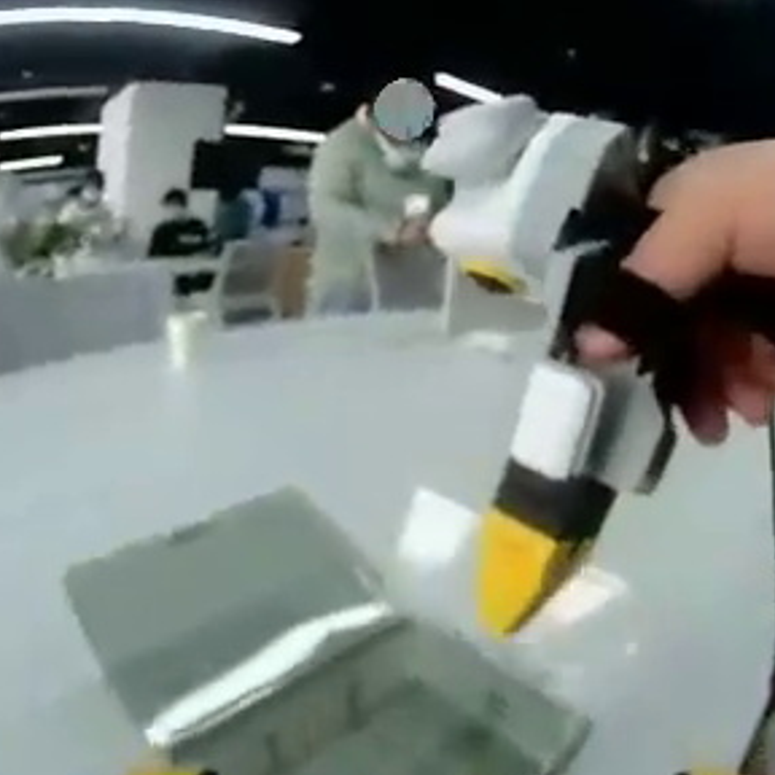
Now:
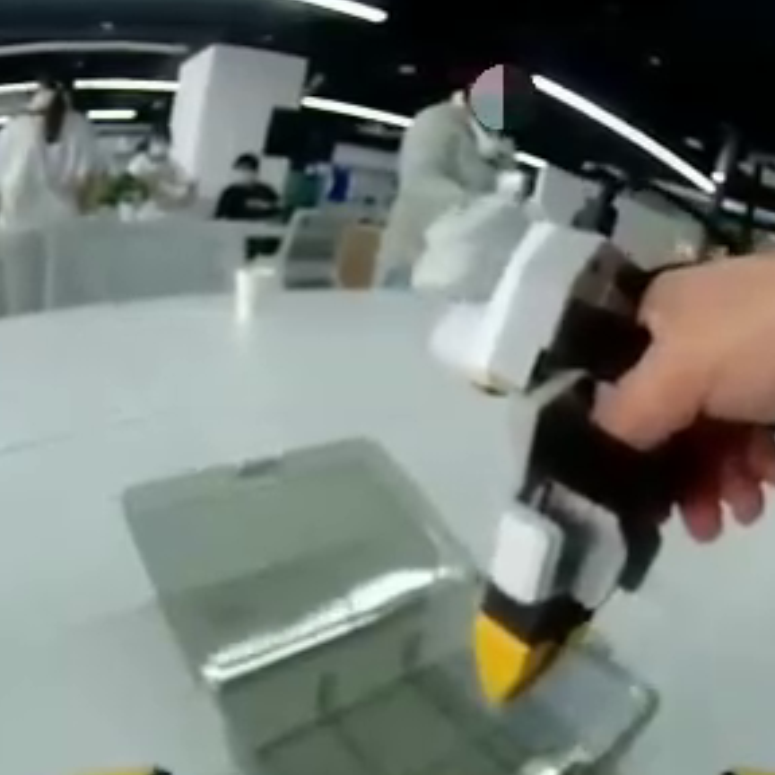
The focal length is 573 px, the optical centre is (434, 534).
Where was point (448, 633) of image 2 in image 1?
[386, 673]
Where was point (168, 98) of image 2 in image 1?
[92, 140]
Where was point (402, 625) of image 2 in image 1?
[341, 672]
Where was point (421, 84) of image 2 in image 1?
[342, 100]
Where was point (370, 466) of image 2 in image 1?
[299, 515]
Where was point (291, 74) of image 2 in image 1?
[212, 104]
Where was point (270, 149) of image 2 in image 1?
[197, 182]
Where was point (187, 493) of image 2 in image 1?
[122, 568]
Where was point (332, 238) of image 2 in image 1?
[266, 265]
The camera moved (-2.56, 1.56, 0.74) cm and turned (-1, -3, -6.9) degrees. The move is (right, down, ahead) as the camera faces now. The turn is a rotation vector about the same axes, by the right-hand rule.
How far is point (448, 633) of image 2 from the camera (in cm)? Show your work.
Same point in image 1: (386, 673)
Lens distortion: small
With the camera's turn undone = (386, 673) rotated by (1, 3, 6.9) degrees = (401, 657)
Parallax in x = 401 - 448 = -47 px
Pixels from centre = 401 - 434 = -33 px
Depth = (focal length × move right - pixels from centre × move ahead) / parallax = (573 × (-2.56) - (-33) × 0.74) / (-47) = (-1466.88 - (-24.42)) / (-47) = -1442.46 / (-47) = 30.7 cm
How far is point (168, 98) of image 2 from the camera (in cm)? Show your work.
Same point in image 1: (92, 140)
Lens distortion: too large to triangulate
Estimated depth ≈ 368.1 cm
